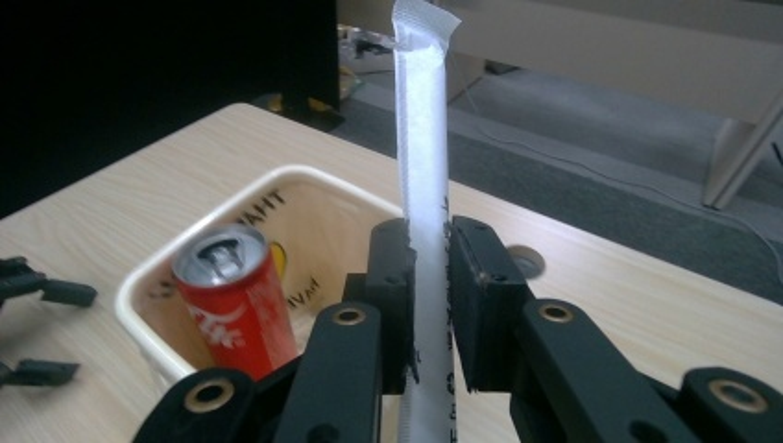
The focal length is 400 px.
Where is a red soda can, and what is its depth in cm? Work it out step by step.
Pixel: (235, 309)
Edge pixels: (195, 323), (279, 281)
Apparent size = √((279 − 195)² + (323 − 281)²) = 94 px
Real size ≈ 5.3 cm
Distance = focal length × real size / apparent size = 400 × 5.3 / 94 = 22.6 cm
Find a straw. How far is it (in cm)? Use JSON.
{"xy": [423, 139], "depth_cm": 10.0}
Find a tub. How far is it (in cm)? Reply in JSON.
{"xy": [167, 277], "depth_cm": 24.9}
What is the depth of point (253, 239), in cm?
24.8
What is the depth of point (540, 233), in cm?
46.0
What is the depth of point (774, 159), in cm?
164.8
